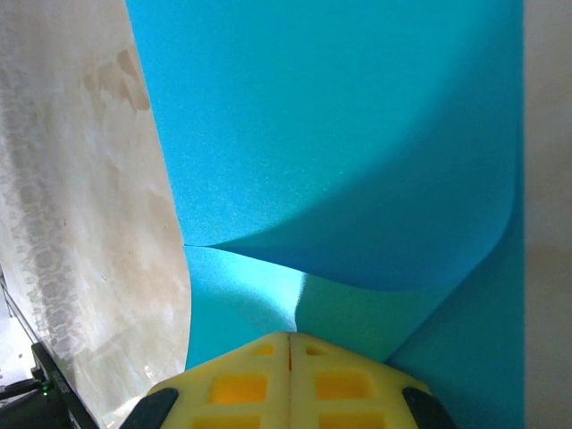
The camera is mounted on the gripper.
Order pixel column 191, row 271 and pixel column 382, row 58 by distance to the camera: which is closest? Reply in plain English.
Pixel column 382, row 58 is nearer the lens.

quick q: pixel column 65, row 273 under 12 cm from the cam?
no

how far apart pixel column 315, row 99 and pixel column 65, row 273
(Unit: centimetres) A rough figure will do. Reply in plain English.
About 26 cm apart.

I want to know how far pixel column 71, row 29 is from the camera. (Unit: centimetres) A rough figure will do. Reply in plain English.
14 cm.

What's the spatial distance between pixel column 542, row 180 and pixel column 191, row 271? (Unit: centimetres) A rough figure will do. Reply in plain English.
It comes to 10 cm.

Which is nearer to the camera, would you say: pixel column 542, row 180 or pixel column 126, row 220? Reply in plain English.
Pixel column 542, row 180 is closest.

